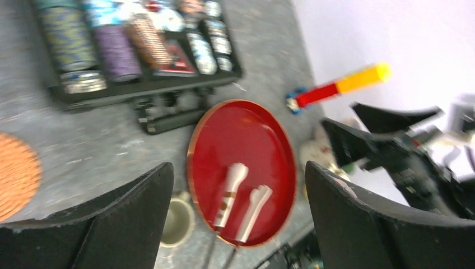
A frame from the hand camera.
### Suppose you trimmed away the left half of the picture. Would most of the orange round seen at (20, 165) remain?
No.

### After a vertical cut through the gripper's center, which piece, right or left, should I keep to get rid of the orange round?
Right.

